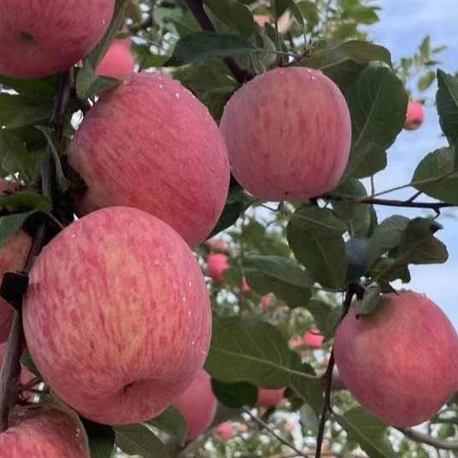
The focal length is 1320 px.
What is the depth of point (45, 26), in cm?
66.3
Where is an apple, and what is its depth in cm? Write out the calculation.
Position in the image: (117, 316)
Edges: (107, 208), (127, 422)
Size in the image = sqrt((127 - 107)^2 + (422 - 208)^2) = 215 px
Actual size ≈ 9.0 cm
Depth = focal length * actual size / size in the image = 1320 * 9.0 / 215 = 55.3 cm
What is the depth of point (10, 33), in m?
0.671
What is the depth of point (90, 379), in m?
0.550
